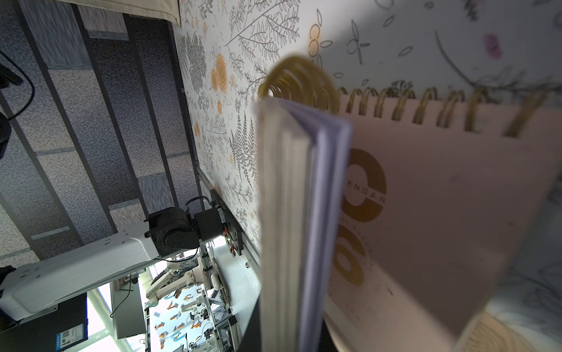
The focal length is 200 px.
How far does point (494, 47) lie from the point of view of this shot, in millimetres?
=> Maybe 64 millimeters.
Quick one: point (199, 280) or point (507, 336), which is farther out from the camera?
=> point (199, 280)
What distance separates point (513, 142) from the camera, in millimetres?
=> Somewhere near 62 millimeters.
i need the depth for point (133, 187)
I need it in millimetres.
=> It's 619 millimeters away.
